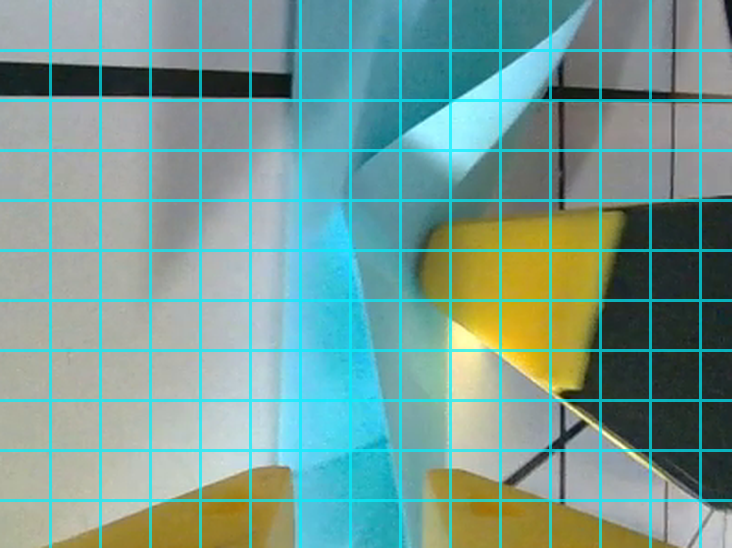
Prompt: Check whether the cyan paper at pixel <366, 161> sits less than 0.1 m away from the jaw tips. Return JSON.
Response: {"answer": true}

